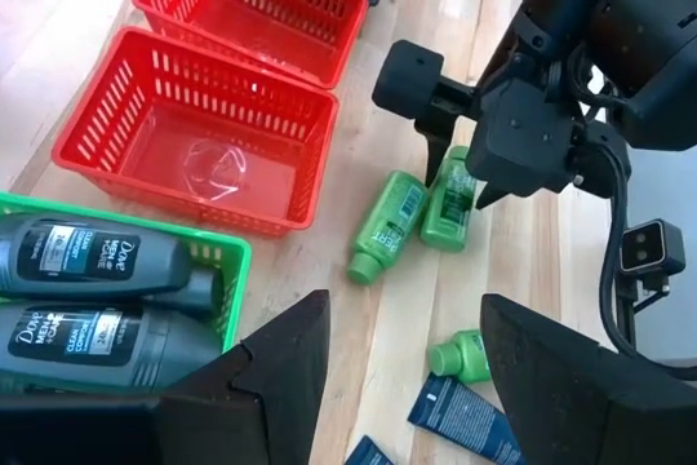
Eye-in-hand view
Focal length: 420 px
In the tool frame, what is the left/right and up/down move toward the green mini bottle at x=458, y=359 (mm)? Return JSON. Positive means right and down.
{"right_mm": 54, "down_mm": 132}

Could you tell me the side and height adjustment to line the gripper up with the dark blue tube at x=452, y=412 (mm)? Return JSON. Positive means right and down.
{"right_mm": 49, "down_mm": 164}

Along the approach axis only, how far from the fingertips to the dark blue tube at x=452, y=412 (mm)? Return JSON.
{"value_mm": 140}

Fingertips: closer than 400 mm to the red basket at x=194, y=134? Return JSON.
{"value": true}

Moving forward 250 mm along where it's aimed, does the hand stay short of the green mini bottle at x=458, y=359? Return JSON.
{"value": false}

